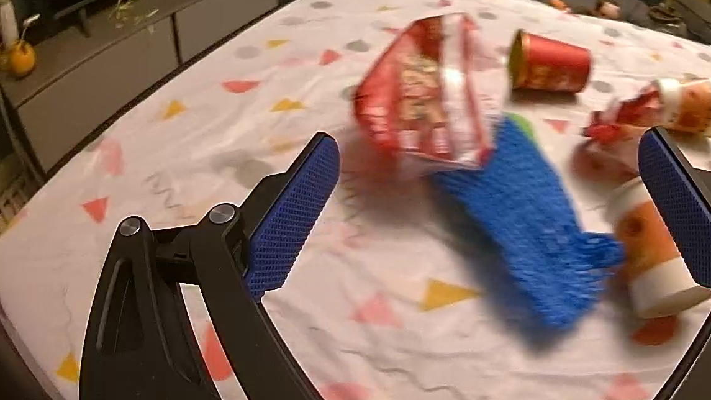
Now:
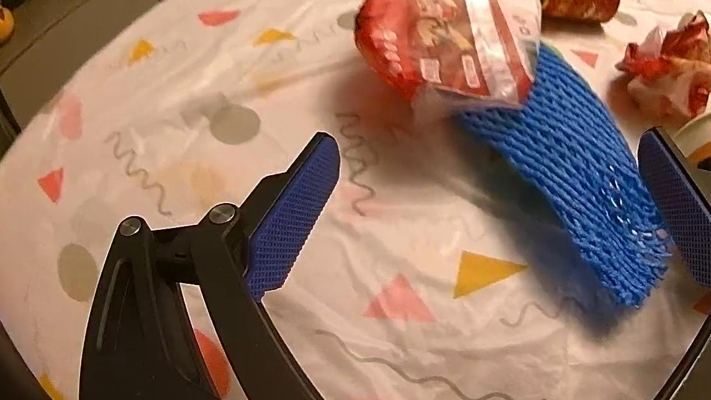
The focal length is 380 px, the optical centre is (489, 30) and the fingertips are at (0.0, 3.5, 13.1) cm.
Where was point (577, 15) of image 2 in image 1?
[551, 87]
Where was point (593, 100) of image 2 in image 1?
[546, 163]
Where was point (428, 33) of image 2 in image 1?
[409, 110]
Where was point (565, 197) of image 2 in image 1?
[511, 240]
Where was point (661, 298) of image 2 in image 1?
[593, 325]
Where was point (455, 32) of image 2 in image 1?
[431, 109]
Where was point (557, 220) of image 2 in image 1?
[502, 258]
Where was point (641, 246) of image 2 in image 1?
[575, 281]
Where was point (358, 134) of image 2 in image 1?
[354, 187]
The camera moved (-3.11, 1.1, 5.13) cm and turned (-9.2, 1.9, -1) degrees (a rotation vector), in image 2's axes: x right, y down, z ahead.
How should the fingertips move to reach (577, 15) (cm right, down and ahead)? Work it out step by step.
In image 1: (551, 87)
Lens distortion: small
Corrected for the turn = (551, 87) rotated by (9.2, -1.9, 1) degrees = (537, 26)
Disparity in x = 537 - 577 = -40 px
Pixels from centre = 537 - 489 = 48 px
Depth = (focal length * move right - pixels from centre * move ahead) / disparity = (380 * (-3.11) - 48 * 5.13) / (-40) = (-1181.8 - 246.24) / (-40) = -1428.04 / (-40) = 35.7 cm
Right of the camera = (x - centre x) * depth / focal length = (577 - 489) * 35.7 / 380 = 8.3 cm
Down from the camera = (y - centre y) * depth / focal length = (15 - 30) * 35.7 / 380 = -1.4 cm
Offset = (right, down, depth) - fingertips = (8.3, -1.4, 35.7) - (0.0, 3.5, 13.1) = (8.3, -4.9, 22.6) cm
Between the fingers? no
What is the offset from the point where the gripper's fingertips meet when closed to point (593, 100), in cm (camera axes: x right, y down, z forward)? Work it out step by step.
In image 1: (546, 163)
Lens distortion: small
Corrected for the turn = (546, 163) rotated by (9.2, -1.9, 1) degrees = (529, 98)
Disparity in x = 529 - 593 = -64 px
Pixels from centre = 529 - 489 = 40 px
Depth = (focal length * move right - pixels from centre * move ahead) / disparity = (380 * (-3.11) - 40 * 5.13) / (-64) = (-1181.8 - 205.2) / (-64) = -1387 / (-64) = 21.7 cm
Right of the camera ~ 6.1 cm
Down from the camera ~ 4.1 cm
Offset = (right, down, depth) - fingertips = (6.1, 4.1, 21.7) - (0.0, 3.5, 13.1) = (6.1, 0.6, 8.6) cm
Between the fingers? no
